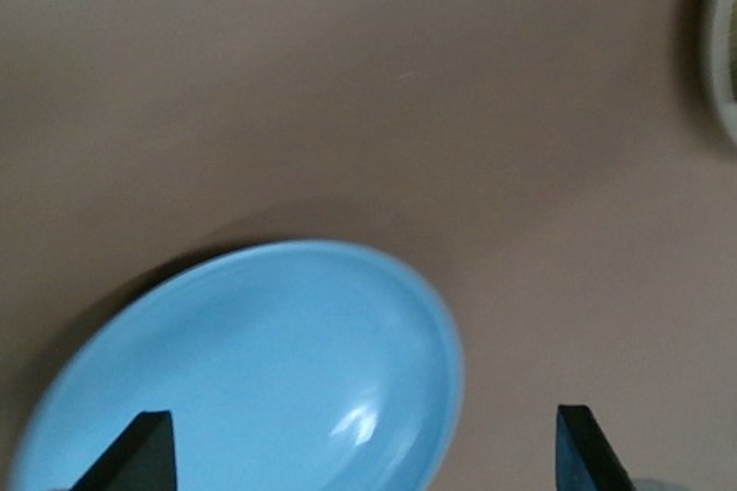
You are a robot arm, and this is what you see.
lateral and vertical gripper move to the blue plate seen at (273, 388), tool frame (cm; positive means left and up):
(+6, -5)
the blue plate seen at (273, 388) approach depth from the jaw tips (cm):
14
